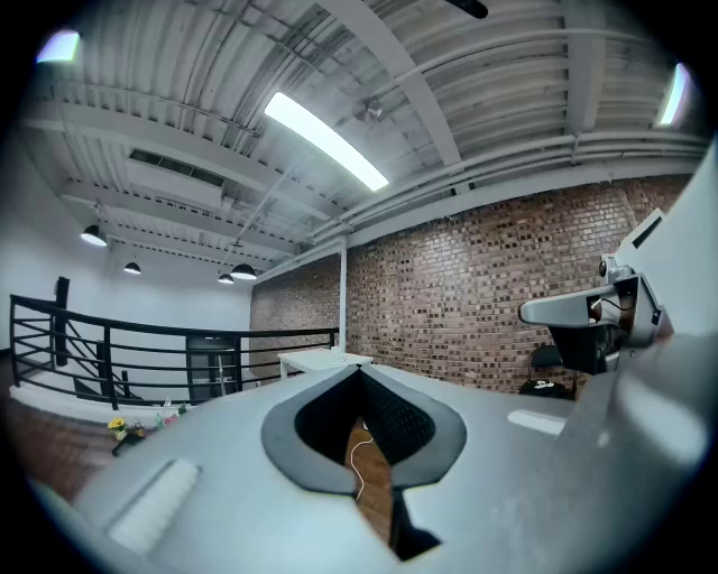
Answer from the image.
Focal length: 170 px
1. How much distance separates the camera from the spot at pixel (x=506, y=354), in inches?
Looks like 52.1 inches.
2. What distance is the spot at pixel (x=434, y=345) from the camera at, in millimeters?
Roughly 1816 millimeters.
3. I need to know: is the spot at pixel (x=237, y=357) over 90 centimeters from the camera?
yes
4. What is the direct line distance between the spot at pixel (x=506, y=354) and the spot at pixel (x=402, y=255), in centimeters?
I get 172.4 centimeters.
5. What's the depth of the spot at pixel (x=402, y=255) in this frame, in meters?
Around 2.284 meters.
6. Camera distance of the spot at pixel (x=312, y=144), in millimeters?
The camera is 1066 millimeters from the spot at pixel (x=312, y=144).
